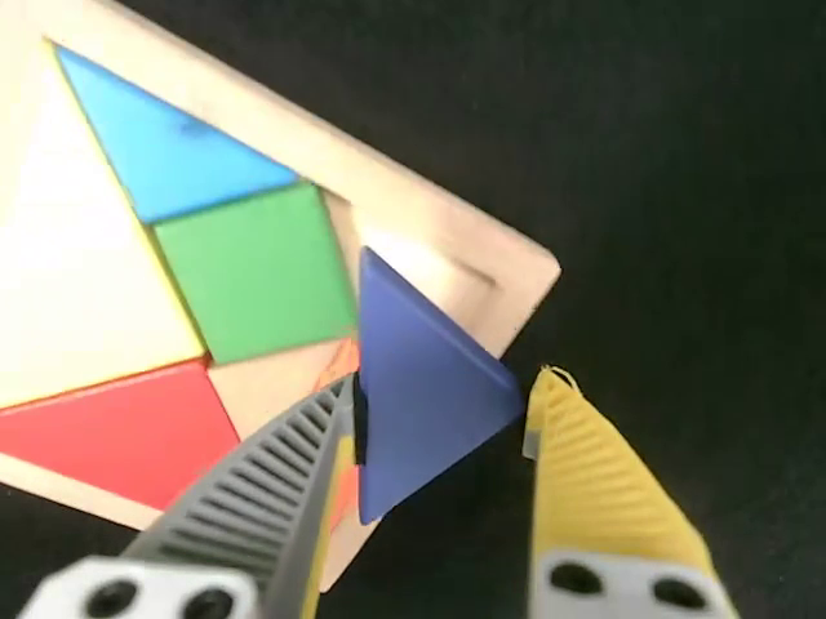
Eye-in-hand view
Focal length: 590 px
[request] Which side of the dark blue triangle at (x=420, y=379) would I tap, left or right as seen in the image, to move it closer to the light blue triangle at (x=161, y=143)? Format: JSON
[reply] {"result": "right"}
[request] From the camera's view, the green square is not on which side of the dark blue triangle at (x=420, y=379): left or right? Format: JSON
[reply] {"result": "right"}
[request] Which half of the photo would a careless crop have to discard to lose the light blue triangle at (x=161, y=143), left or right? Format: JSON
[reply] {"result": "left"}
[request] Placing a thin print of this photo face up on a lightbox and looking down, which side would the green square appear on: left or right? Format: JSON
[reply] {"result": "left"}
